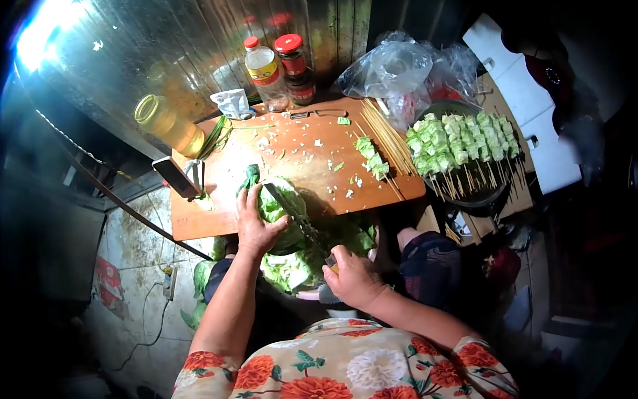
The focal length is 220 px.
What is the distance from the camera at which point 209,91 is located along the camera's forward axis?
53.9 cm

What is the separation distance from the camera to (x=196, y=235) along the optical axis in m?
0.578

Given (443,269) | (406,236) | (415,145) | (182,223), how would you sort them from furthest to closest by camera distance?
(406,236)
(182,223)
(415,145)
(443,269)

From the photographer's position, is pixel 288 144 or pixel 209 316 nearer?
pixel 209 316

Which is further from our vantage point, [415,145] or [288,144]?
[288,144]

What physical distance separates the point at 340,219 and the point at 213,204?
395 millimetres

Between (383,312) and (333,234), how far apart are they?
0.379 m

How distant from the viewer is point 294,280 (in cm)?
62.3

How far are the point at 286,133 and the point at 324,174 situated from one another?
16.7 centimetres

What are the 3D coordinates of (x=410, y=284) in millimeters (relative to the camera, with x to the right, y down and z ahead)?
(178, 168, 371)

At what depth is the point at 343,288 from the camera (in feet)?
1.075

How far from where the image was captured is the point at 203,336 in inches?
9.80

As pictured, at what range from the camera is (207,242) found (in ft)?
2.821

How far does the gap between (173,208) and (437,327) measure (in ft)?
2.530

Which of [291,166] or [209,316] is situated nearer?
[209,316]

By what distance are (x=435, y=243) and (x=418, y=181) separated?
0.741ft

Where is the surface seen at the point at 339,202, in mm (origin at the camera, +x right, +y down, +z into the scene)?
(53, 7, 563)

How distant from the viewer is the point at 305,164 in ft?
1.907

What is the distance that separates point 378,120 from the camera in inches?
22.99

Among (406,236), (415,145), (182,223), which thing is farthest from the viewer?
(406,236)

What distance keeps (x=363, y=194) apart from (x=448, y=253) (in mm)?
282

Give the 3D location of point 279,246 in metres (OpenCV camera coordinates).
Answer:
(-0.089, 0.107, 0.473)

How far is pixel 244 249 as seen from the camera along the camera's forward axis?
0.383 m
